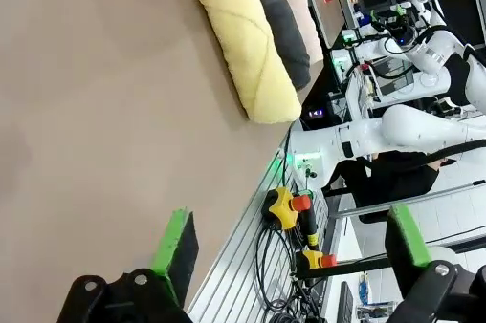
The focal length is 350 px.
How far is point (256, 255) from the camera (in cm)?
70.3
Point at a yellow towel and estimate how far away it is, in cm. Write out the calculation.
Location: (251, 48)
Opposite edges: (225, 61), (273, 42)
Size in pixels = sqrt((273 - 225)**2 + (61 - 42)**2) = 52 px
Actual size ~ 7.2 cm
Depth = focal length * actual size / size in pixels = 350 * 7.2 / 52 = 48.5 cm
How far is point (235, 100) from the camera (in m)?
0.496
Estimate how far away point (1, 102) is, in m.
0.173
